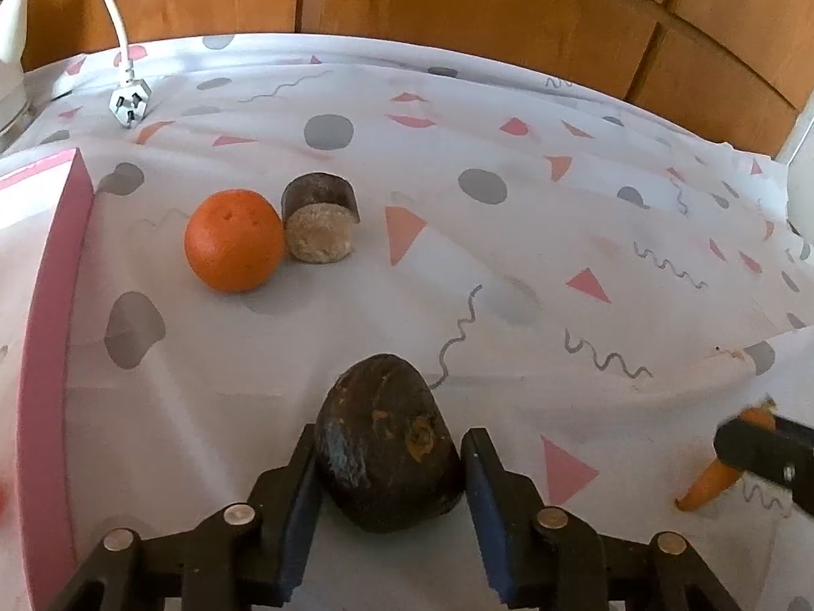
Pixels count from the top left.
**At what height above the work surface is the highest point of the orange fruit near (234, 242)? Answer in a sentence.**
It reaches 0.031 m.

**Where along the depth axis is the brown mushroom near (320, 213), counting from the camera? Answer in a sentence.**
The depth is 0.156 m.

